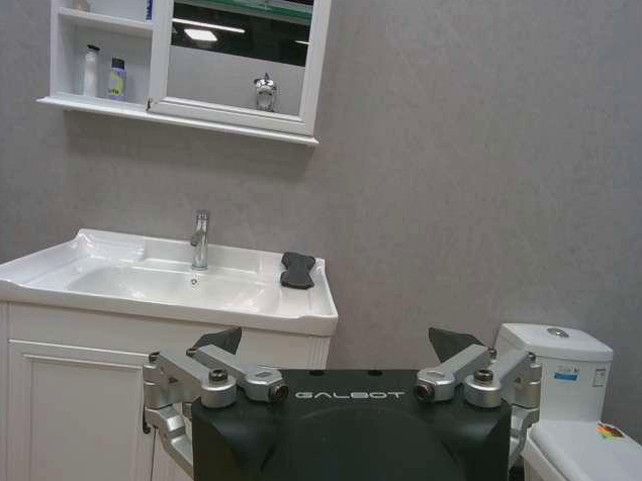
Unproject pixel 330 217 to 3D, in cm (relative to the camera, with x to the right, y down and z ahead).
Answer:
(2.9, -7.7, 133.3)

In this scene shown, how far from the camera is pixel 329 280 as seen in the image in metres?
1.374

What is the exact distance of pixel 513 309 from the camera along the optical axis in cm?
144.9

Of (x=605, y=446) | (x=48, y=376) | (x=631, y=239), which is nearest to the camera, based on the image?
(x=48, y=376)

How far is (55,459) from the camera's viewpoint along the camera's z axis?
3.027 ft

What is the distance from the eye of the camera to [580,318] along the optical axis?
147.5cm

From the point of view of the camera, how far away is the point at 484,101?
4.287 feet

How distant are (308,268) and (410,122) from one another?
58.3 centimetres

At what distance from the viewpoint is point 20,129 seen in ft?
3.946

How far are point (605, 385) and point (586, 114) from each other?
0.917 m

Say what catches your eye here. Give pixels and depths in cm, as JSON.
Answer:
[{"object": "white washbasin", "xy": [59, 264], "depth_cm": 107.1}, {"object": "dark towel", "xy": [297, 270], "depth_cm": 123.4}]

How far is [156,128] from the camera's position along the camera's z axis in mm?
1234

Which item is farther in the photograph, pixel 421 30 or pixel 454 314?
pixel 454 314

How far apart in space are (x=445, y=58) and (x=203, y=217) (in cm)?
92.3

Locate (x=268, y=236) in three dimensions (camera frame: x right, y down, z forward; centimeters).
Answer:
(-17.8, -1.2, 132.8)

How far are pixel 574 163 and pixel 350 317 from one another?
949mm

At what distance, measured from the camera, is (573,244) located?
1420 mm

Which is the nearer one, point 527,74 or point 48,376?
point 48,376
